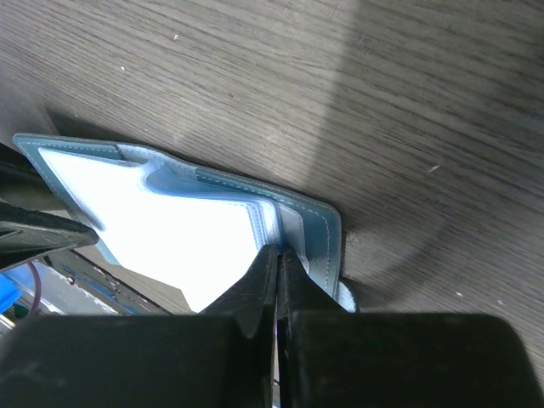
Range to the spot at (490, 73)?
approx. 7.0 centimeters
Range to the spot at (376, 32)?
approx. 7.6 centimeters
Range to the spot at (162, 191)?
approx. 14.4 centimeters
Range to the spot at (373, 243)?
approx. 12.2 centimeters
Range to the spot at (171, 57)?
approx. 11.2 centimeters
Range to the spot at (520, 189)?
approx. 8.2 centimeters
